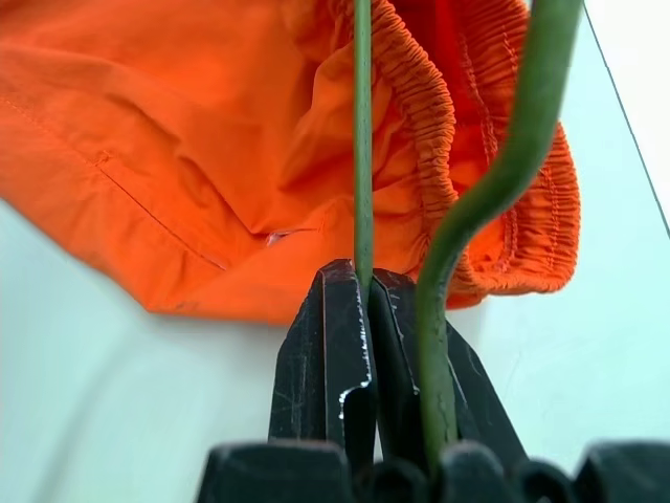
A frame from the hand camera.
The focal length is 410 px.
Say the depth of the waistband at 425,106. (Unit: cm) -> Maybe 11 cm.
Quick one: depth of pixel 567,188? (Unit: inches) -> 5 in from the camera.
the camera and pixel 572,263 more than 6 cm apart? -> yep
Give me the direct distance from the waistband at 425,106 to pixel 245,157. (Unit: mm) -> ~104 mm
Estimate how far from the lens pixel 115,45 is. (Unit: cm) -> It's 19 cm away.
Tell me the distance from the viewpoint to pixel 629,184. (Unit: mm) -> It's about 260 mm away.
